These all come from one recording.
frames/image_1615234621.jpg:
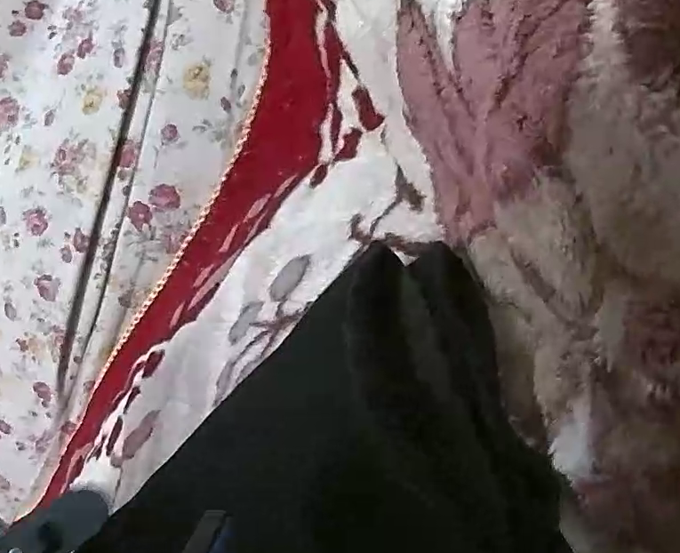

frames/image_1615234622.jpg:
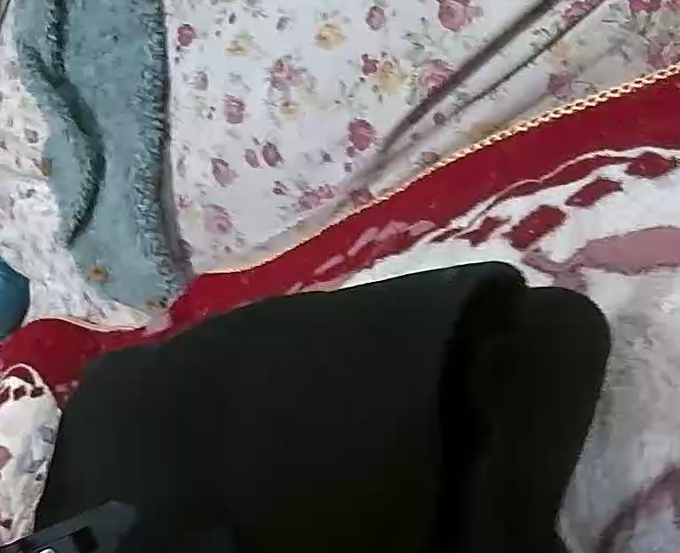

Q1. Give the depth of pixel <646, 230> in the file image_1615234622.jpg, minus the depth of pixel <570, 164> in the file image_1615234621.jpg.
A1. 7.7 cm

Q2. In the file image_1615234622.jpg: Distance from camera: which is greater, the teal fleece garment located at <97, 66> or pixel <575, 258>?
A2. the teal fleece garment located at <97, 66>

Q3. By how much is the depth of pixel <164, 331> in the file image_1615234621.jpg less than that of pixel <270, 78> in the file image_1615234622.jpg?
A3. 6.7 cm

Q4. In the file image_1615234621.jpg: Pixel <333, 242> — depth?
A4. 24.5 cm

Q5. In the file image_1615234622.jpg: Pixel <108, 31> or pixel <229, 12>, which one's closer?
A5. pixel <229, 12>

